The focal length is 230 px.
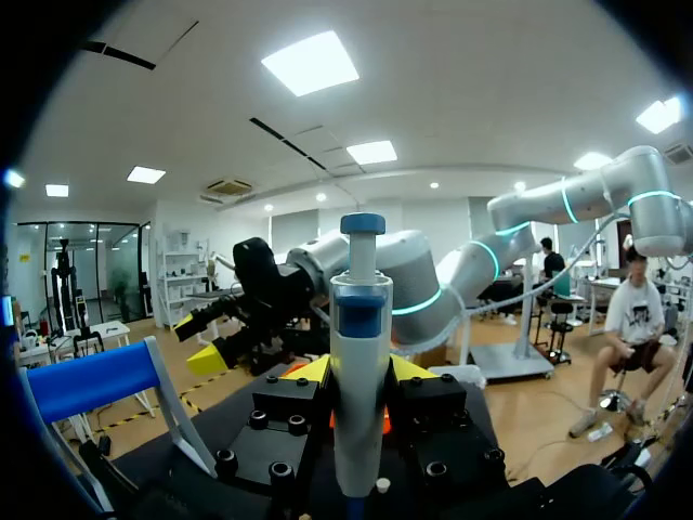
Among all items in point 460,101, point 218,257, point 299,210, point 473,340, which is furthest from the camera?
point 299,210

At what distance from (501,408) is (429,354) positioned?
0.95 metres

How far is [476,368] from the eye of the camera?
146.8 cm

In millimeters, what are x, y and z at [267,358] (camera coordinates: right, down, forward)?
(-1013, 987, 2336)

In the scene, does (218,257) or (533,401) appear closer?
(533,401)

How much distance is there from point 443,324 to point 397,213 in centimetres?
511.4

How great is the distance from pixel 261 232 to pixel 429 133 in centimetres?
536.8

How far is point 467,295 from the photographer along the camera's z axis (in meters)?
0.35

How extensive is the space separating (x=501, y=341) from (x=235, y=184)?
486.2 cm

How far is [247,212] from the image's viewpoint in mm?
5369

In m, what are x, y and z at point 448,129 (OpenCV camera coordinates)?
(1.075, -1.668, 2.184)

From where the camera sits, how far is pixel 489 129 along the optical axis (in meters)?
2.00

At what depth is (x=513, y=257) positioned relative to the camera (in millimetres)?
424

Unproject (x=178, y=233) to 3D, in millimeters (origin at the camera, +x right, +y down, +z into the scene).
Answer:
(-3584, -749, 3524)

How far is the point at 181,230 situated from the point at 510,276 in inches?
267.31

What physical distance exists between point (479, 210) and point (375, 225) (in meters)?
5.60

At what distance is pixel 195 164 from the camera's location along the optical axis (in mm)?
2381

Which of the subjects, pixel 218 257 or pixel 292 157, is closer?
pixel 218 257

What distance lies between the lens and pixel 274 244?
6.33 m

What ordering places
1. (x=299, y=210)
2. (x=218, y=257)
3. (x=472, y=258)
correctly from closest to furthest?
(x=472, y=258) → (x=218, y=257) → (x=299, y=210)

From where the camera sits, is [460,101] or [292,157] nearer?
[460,101]

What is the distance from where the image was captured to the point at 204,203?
4179 millimetres

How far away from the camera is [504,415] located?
1171 mm
